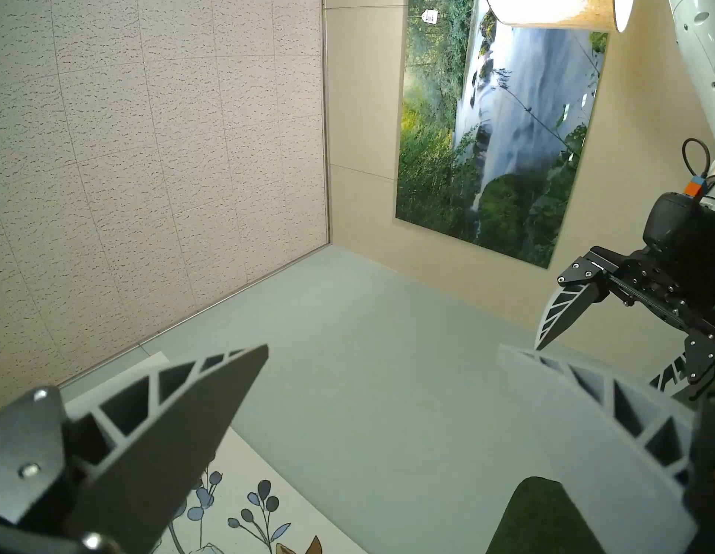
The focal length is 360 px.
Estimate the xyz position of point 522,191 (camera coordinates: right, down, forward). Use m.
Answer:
(0.680, -0.345, 1.407)

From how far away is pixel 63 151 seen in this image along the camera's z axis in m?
1.073

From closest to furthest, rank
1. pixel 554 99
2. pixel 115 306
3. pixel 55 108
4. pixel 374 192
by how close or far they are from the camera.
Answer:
pixel 55 108, pixel 554 99, pixel 115 306, pixel 374 192

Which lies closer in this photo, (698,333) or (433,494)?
(698,333)

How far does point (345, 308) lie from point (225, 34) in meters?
1.306

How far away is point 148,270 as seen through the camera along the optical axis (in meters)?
1.480

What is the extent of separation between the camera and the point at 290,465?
1.102 meters

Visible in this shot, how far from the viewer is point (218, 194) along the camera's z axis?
5.270 ft

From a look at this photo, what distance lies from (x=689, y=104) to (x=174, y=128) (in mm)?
1849

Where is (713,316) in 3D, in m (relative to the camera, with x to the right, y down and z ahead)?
(0.255, 0.032, 0.212)

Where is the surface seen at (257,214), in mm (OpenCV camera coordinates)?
(-505, -310, 1810)

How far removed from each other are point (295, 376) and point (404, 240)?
914 millimetres

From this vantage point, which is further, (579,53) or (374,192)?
(374,192)

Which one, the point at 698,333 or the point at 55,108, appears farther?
the point at 55,108

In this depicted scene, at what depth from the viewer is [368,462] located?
112.4 centimetres

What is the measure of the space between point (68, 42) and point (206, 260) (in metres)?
1.023

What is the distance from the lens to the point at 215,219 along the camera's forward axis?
1.640 meters

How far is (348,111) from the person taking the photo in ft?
5.896

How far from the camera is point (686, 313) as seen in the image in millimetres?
223

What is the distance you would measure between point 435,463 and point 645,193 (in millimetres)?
1181

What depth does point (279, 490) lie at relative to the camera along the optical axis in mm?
1024

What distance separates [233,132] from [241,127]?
45 millimetres

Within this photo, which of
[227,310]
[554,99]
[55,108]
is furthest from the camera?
[227,310]
